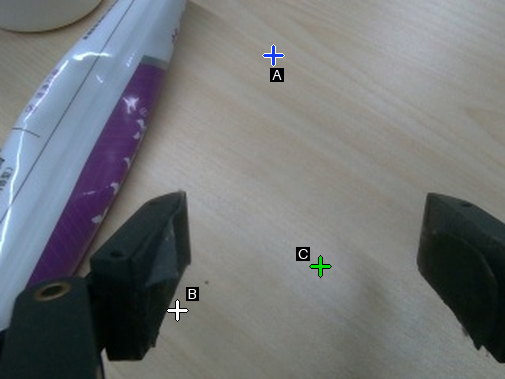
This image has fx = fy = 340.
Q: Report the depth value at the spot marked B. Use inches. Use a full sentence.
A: Seen from the camera, the spot marked B lies at a depth of 4.8 inches.
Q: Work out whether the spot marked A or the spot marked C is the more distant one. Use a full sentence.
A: For the spot marked A versus the spot marked C, the deeper object is the spot marked A.
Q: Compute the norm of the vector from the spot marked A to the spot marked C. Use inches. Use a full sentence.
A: As the crow flies, the spot marked A to the spot marked C is 4.2 inches.
